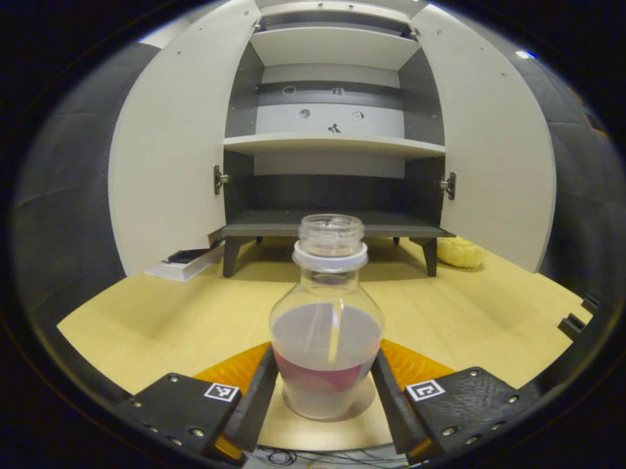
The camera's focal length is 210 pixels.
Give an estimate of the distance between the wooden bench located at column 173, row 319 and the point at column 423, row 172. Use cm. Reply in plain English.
The point at column 423, row 172 lies at a distance from the wooden bench located at column 173, row 319 of about 66.3 centimetres.

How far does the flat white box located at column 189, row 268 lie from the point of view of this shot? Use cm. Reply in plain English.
Measured from the camera, the flat white box located at column 189, row 268 is 44.5 centimetres away.

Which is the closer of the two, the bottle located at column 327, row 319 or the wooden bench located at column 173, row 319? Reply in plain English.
The bottle located at column 327, row 319 and the wooden bench located at column 173, row 319 differ in depth, and the closer of them is the bottle.

